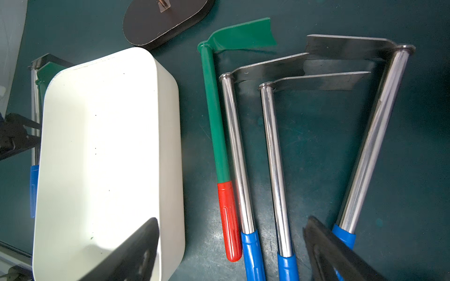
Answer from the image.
A scan reads the image's pixels row by row starting from the bottom. Which does it reach first, the shaft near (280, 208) or the blue handle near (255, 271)?
The blue handle

On which side of the shaft, left or right as the camera sees it, should a brace go so it doesn't tip when the gripper pulls it sideways?
Left

